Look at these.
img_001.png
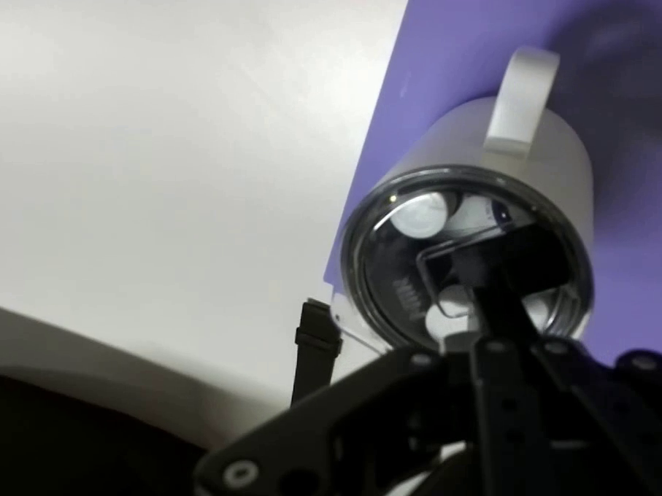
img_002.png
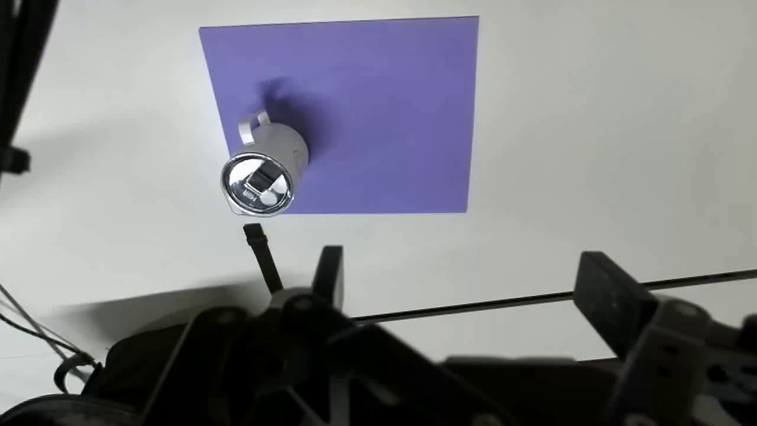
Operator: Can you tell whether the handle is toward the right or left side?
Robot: left
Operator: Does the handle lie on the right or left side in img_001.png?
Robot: right
